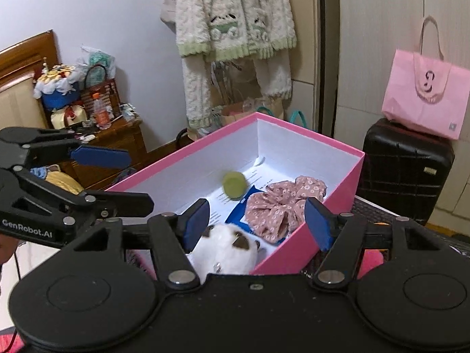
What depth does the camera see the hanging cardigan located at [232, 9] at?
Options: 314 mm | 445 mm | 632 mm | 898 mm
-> 898 mm
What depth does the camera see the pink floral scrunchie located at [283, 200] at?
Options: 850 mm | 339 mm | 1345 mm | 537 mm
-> 339 mm
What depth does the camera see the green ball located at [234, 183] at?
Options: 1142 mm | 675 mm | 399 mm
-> 399 mm
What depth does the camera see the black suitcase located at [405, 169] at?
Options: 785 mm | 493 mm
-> 785 mm
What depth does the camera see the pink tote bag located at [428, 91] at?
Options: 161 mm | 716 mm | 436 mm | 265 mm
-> 716 mm
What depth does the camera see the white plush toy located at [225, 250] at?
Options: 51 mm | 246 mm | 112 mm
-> 246 mm
